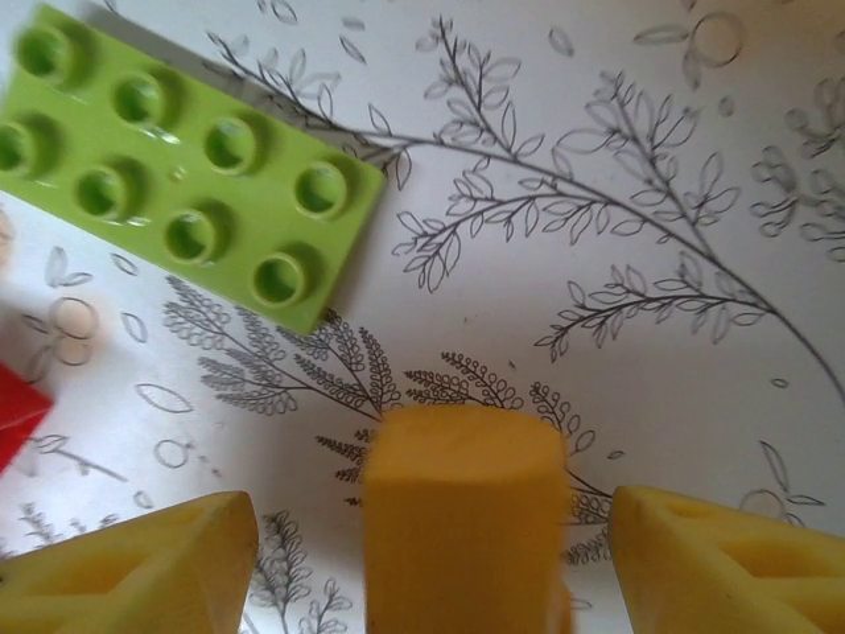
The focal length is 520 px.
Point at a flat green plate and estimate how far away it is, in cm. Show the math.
Position in the image: (185, 172)
Endpoints: (131, 251), (212, 88)
Size in the image = sqrt((212 - 131)**2 + (251 - 88)**2) = 182 px
Actual size ~ 3.0 cm
Depth = focal length * actual size / size in the image = 520 * 3.0 / 182 = 8.6 cm
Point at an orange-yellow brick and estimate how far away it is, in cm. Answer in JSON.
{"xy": [465, 522], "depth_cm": 6.9}
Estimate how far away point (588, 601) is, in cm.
10.4
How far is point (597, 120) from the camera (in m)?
0.093
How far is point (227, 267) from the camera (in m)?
0.086
